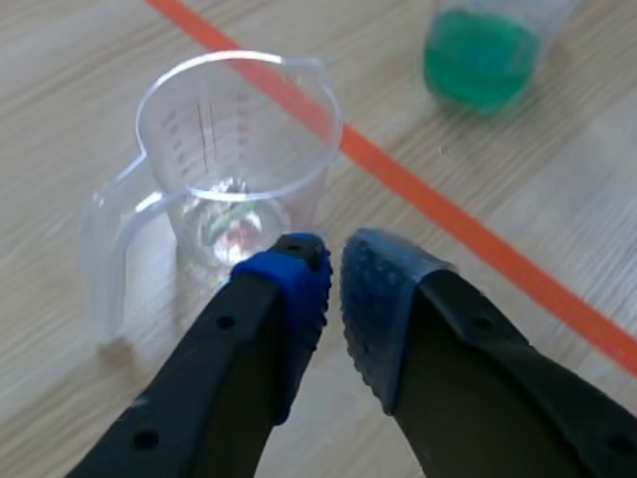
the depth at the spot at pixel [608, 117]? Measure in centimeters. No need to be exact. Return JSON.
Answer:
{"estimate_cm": 42}
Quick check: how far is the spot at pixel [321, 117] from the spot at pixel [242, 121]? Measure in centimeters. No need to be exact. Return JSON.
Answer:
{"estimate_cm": 5}
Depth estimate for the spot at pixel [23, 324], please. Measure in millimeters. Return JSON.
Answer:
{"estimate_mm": 295}
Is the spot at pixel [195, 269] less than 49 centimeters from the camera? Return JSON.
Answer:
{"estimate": true}
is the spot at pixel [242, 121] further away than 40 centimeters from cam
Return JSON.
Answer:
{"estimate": false}
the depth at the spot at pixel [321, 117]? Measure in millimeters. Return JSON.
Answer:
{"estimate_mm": 294}
